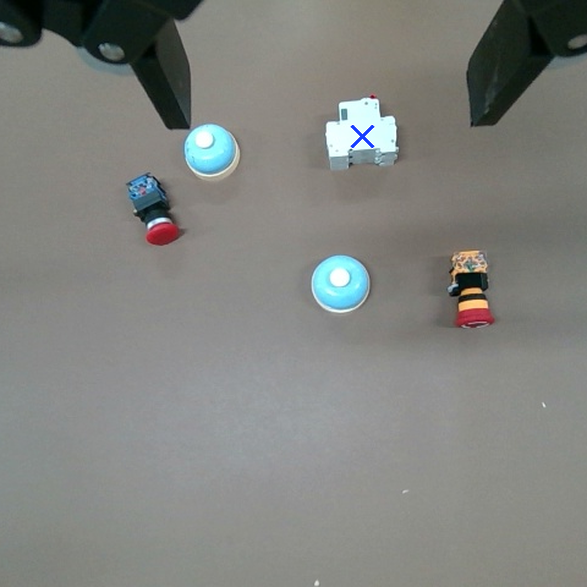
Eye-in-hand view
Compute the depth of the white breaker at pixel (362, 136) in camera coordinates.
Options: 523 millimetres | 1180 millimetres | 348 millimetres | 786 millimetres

523 millimetres

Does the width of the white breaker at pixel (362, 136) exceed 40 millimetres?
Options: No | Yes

Yes

